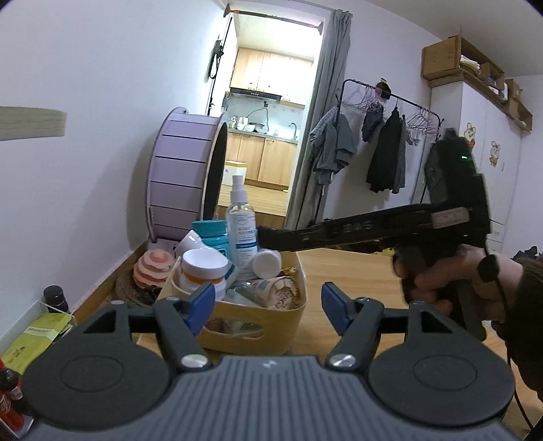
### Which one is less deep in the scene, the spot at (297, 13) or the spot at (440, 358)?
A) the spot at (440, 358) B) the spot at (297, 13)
A)

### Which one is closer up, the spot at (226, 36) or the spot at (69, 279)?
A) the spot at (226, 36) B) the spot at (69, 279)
B)

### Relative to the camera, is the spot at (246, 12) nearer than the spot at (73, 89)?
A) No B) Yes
A)

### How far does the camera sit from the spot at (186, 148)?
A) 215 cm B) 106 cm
B)

